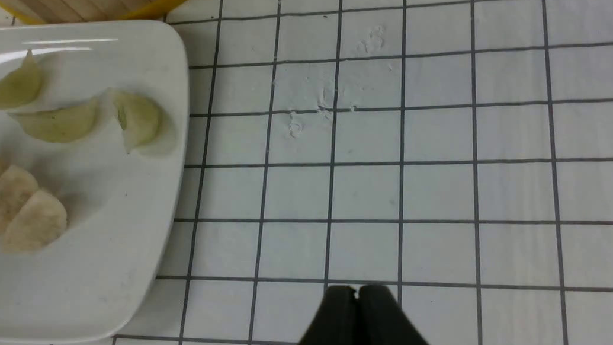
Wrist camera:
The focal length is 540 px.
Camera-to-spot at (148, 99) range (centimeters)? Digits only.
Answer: 41.0
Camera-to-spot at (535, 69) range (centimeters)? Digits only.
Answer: 34.8
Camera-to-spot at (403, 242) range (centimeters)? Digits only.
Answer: 33.5
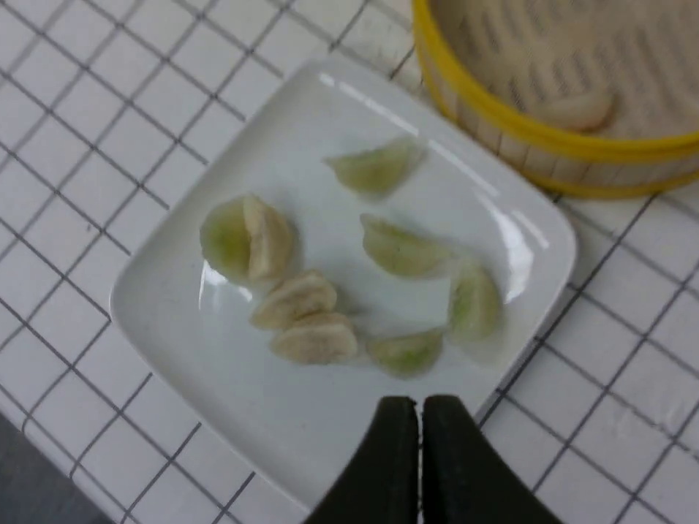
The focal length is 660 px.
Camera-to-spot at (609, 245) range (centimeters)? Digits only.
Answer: 41.2
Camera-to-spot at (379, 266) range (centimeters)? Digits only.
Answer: 43.3
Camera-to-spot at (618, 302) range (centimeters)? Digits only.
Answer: 40.4
